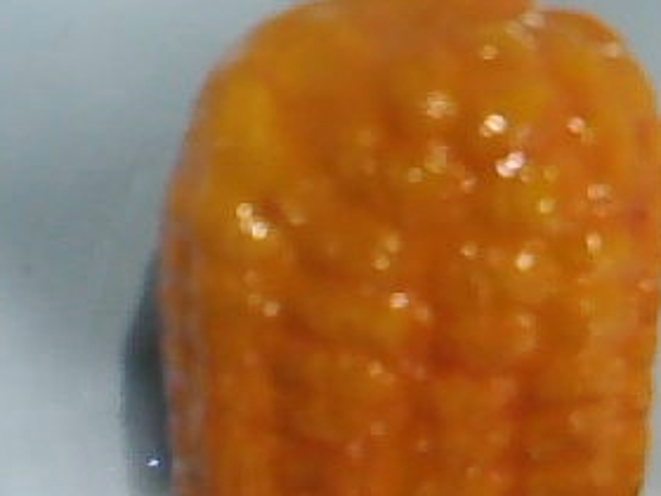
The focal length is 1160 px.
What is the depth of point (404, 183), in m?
0.085
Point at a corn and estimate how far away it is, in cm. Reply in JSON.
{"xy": [419, 216], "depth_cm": 8.5}
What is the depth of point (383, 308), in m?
0.086
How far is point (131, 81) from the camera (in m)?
0.140
